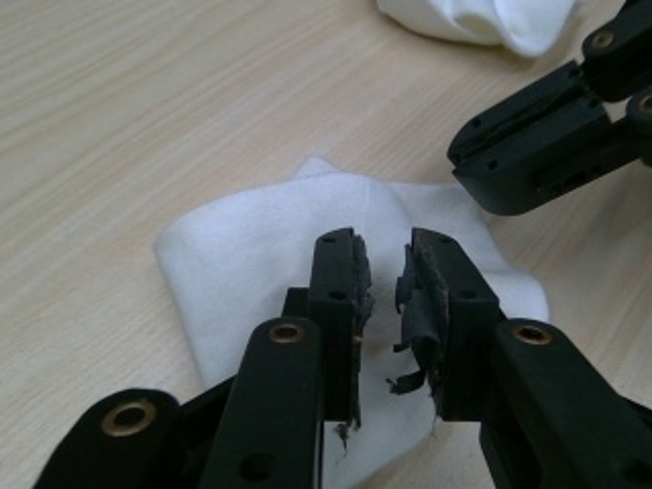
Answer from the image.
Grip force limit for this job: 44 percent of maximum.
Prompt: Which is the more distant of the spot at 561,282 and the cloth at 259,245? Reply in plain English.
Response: Looks like the spot at 561,282.

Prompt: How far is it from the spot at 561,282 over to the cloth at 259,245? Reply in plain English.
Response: Straight line: 10.0 centimetres.

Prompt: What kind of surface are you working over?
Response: You are working over a light surface with a wood-grain look.

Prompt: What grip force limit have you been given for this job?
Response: 44 percent of maximum

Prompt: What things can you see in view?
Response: White fabric pieces, black gripper jaws, tabletop

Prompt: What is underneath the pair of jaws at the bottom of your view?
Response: A folded piece of white fabric is under the jaws.

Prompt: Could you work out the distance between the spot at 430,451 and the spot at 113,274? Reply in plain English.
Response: roughly 10.9 centimetres

